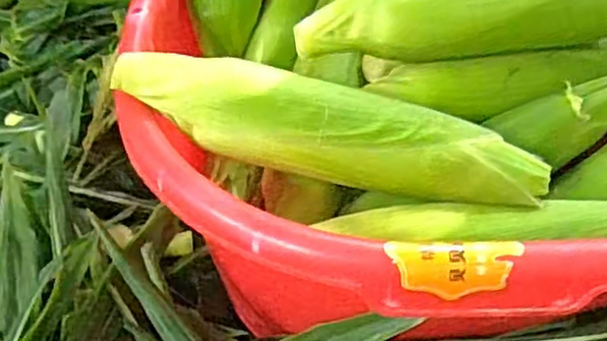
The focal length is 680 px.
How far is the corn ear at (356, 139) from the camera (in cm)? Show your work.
Endpoints: (110, 79), (547, 187)
True size: about 24.8 cm
Size in the image = sqrt((547 - 110)^2 + (187 - 79)^2) = 450 px
Depth = focal length * true size / size in the image = 680 * 24.8 / 450 = 37.5 cm
